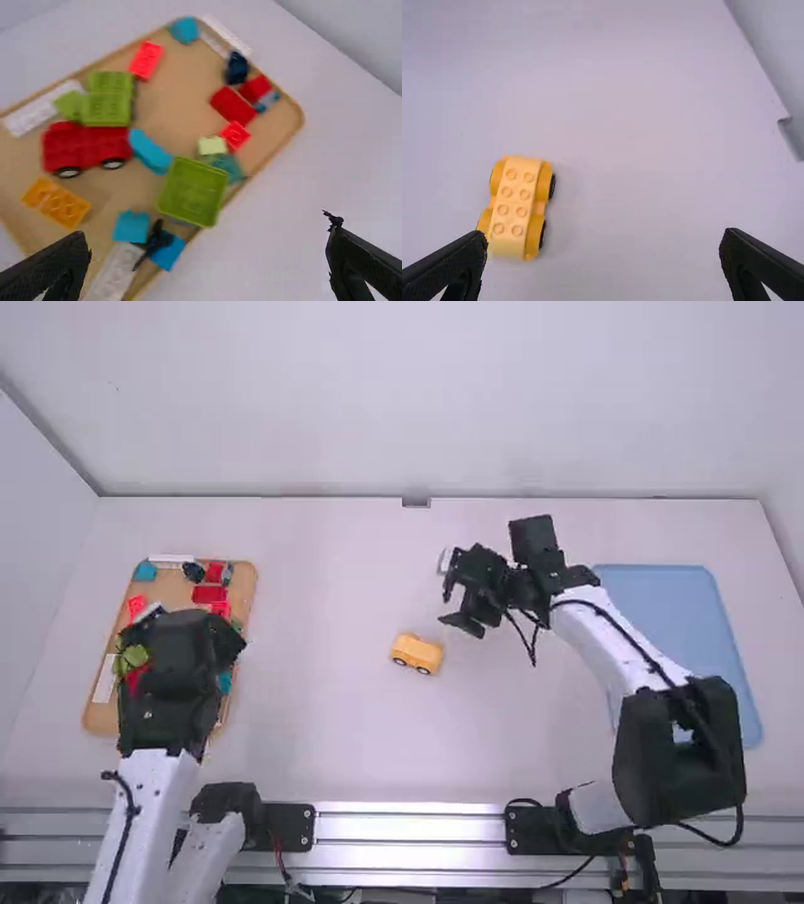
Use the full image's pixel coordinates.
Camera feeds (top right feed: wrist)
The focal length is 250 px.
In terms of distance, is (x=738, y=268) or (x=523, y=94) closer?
(x=738, y=268)

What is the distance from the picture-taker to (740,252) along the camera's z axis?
3.22 inches

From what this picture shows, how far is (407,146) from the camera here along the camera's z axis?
0.839 ft

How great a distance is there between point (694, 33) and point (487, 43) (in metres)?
0.31

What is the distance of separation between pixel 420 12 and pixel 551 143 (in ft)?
0.82

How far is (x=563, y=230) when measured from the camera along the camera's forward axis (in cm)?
25.3

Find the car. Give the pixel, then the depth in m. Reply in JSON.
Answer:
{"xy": [517, 208], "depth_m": 0.214}

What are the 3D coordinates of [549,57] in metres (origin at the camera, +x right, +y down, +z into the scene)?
(-0.072, -0.126, 0.325)

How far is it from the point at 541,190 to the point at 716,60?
32.7 cm

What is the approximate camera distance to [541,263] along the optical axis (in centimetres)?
23.8

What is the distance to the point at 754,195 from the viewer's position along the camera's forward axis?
30.5 centimetres

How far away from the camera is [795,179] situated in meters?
0.32

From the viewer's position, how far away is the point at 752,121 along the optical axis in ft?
1.14

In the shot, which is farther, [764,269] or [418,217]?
[418,217]

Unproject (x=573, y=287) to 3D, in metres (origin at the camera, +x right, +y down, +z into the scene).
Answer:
(-0.029, 0.129, 0.236)

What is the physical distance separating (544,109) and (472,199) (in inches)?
5.00

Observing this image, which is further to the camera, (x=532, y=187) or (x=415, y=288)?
(x=532, y=187)

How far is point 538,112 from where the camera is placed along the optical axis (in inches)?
11.60
